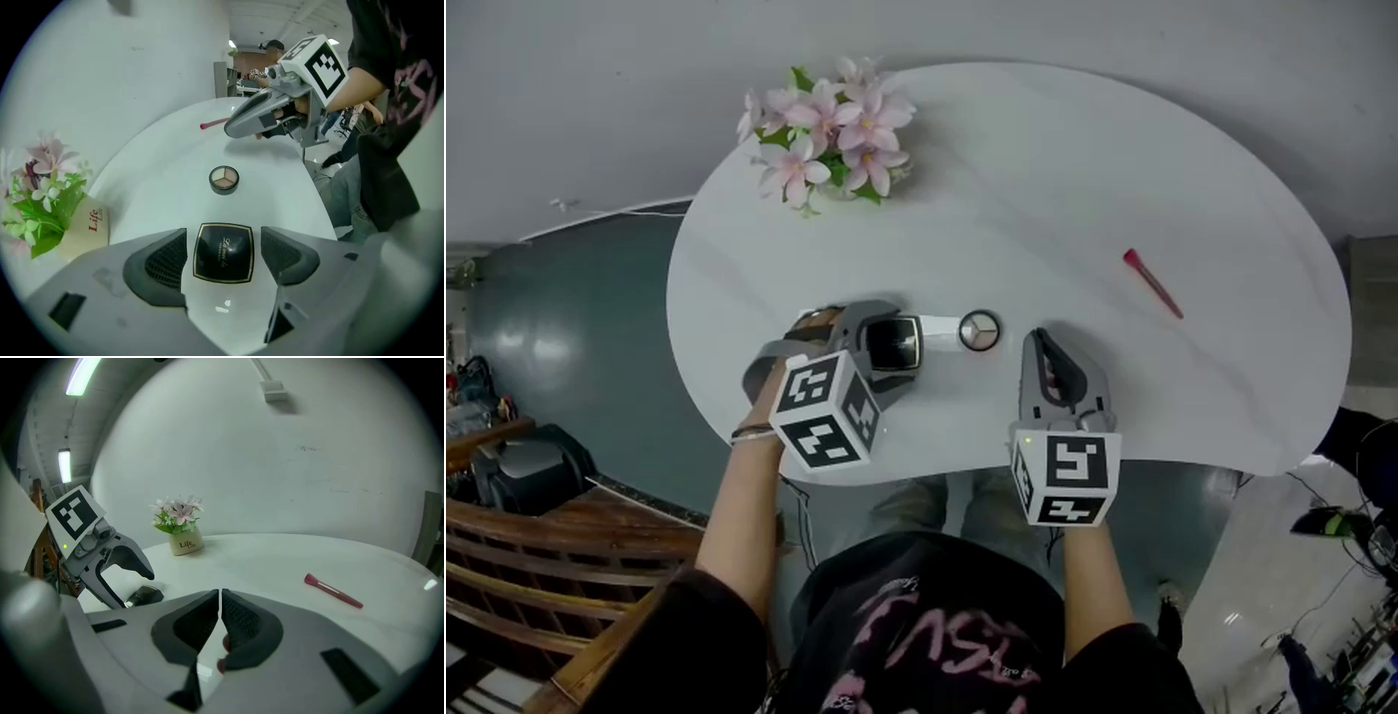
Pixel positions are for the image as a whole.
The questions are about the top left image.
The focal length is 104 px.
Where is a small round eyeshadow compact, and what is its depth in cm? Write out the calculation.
Pixel: (225, 179)
Opposite edges: (208, 180), (239, 180)
Span in the image = 239 − 208 = 31 px
Actual span ≈ 4.7 cm
Depth = focal length × actual span / span in the image = 104 × 4.7 / 31 = 15.8 cm
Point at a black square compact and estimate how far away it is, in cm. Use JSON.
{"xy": [223, 253], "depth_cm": 9.9}
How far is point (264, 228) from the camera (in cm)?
8.5
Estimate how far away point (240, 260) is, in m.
0.094
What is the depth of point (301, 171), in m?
0.194
